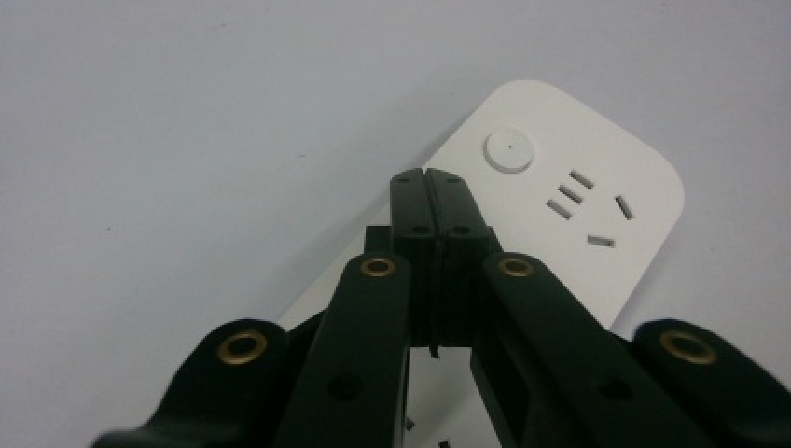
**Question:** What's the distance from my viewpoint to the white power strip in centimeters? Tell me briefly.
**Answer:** The range from the camera to the white power strip is 12.4 centimeters.

